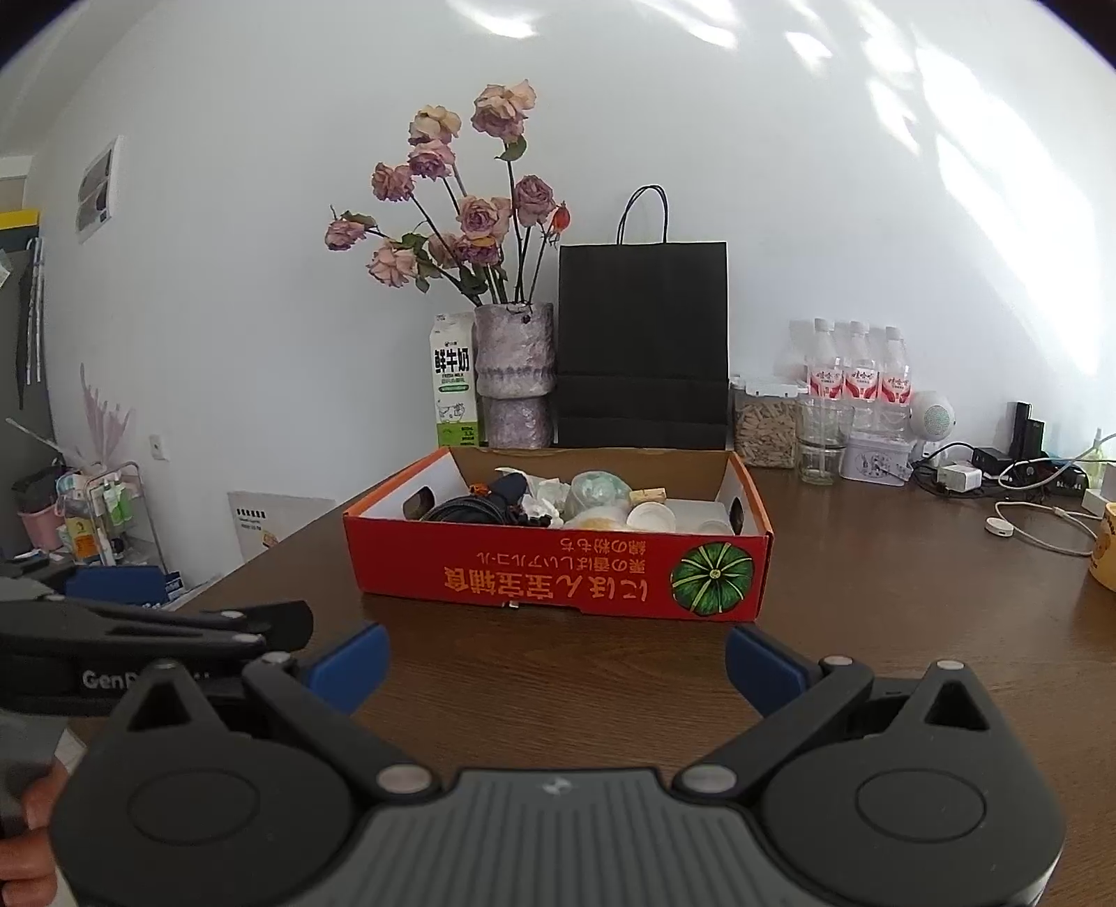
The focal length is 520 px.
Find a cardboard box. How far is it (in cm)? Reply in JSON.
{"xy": [626, 574], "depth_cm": 36.1}
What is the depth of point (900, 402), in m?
0.675
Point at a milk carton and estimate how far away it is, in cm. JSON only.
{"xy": [451, 338], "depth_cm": 81.6}
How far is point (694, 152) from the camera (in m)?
0.680
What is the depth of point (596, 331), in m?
0.736
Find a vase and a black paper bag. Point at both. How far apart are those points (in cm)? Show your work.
Vase: pixel (513, 335), depth: about 75.8 cm
Black paper bag: pixel (641, 313), depth: about 71.1 cm
Difference in the image plane: about 18.9 cm
Depth difference = 75.8 - 71.1 = 4.7 cm
Straight-line distance = sqrt(difference in the image plane^2 + depth difference^2) = sqrt(18.9^2 + 4.7^2) = 19.5 cm
